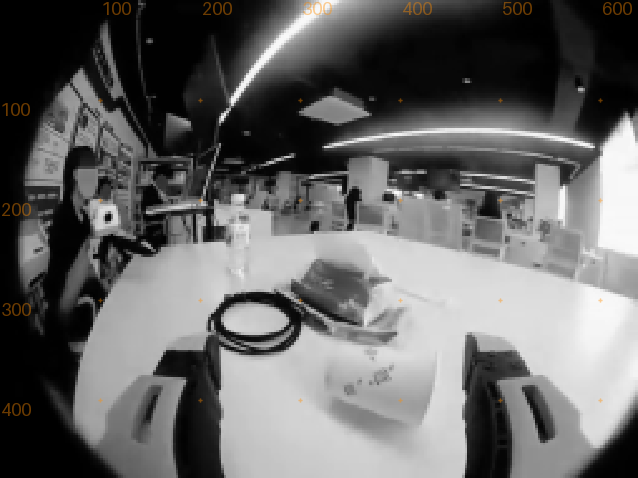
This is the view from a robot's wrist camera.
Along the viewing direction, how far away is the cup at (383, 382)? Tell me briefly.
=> 12 centimeters or so.
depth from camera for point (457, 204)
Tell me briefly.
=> Close to 128 centimeters.
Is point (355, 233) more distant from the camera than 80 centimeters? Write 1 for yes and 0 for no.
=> 1
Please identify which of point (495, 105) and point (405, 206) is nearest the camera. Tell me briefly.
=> Point (405, 206) is closest.
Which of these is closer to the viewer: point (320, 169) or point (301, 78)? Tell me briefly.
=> Point (301, 78), it seems.
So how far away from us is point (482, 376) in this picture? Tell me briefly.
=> 6 centimeters from the camera.
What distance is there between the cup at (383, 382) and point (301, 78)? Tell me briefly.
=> It's about 339 centimeters.
